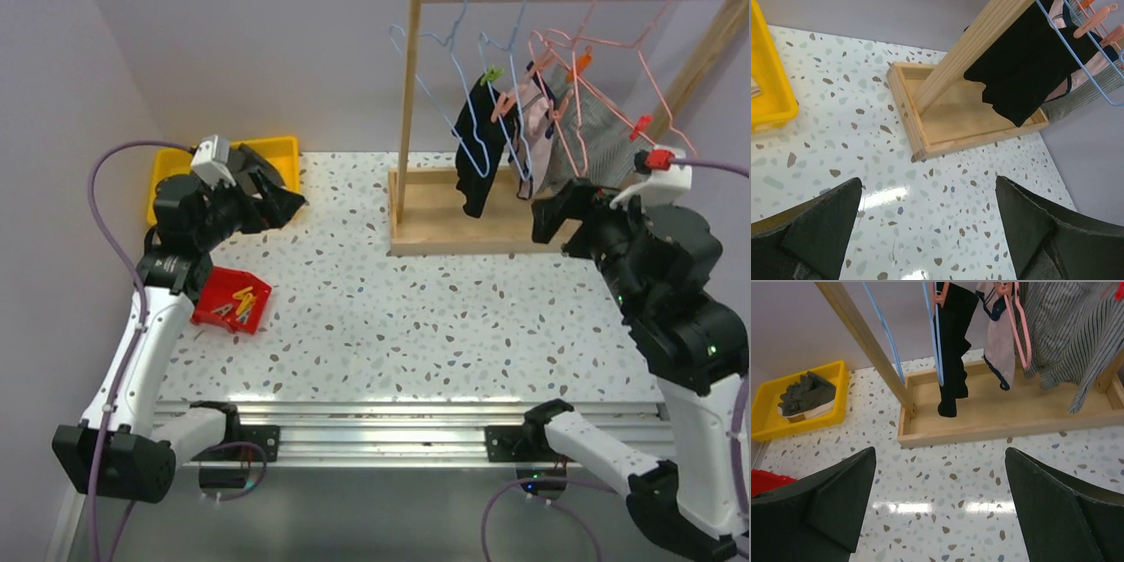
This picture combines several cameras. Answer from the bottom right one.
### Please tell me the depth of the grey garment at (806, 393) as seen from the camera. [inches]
33.0 inches

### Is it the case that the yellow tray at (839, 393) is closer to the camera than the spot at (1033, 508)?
no

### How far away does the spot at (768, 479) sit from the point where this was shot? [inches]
27.7 inches

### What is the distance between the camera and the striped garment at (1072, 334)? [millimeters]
408 millimeters

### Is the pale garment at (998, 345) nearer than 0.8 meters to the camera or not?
yes

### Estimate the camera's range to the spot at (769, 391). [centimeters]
90.8 centimeters

